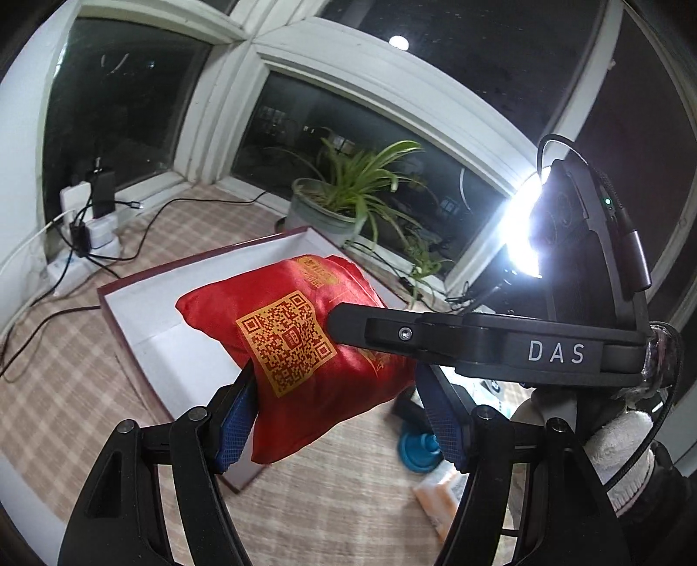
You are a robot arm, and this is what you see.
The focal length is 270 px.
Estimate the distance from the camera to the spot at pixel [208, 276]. About 0.271 m.
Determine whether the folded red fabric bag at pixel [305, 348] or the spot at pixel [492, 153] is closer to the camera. The folded red fabric bag at pixel [305, 348].
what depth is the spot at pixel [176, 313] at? About 0.260 m.
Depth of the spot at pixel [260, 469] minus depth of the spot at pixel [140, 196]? About -0.173 m.
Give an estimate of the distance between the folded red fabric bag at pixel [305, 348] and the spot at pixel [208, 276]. About 0.212 m.
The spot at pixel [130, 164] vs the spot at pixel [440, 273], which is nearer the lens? The spot at pixel [130, 164].
